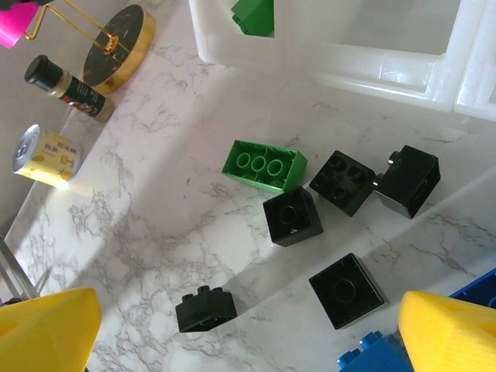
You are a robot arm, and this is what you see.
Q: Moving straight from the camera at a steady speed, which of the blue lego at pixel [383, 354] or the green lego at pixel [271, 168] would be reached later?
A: the green lego
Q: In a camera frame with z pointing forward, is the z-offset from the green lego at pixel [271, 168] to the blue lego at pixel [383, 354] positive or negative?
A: negative
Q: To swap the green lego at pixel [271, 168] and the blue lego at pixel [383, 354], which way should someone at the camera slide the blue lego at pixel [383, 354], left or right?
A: left
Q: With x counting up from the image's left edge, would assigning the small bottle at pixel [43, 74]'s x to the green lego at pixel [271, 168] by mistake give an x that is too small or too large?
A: too small
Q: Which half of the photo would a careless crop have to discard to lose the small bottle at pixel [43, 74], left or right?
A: left
